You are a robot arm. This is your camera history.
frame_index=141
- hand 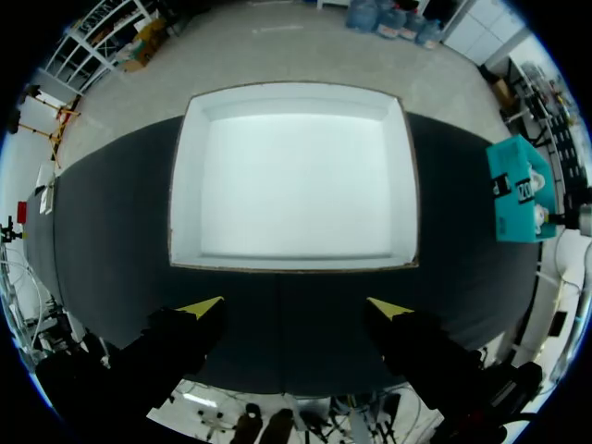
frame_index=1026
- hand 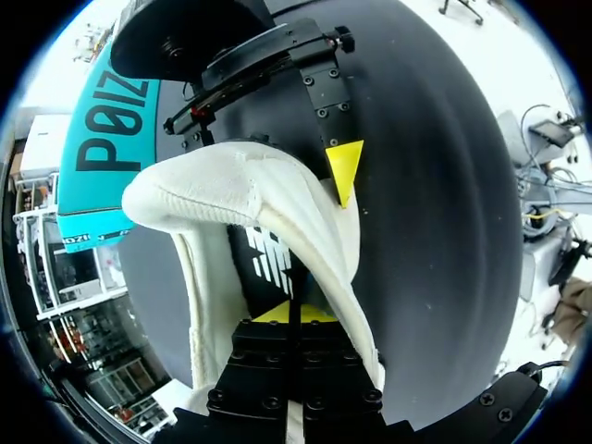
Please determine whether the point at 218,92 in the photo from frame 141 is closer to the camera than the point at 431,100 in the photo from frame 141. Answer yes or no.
yes

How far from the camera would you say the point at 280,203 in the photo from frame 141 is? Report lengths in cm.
34.9 cm

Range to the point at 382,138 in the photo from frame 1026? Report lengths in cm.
12.0 cm

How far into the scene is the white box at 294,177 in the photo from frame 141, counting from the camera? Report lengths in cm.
34.9 cm

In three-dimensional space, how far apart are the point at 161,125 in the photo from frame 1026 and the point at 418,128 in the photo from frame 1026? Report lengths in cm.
32.3 cm

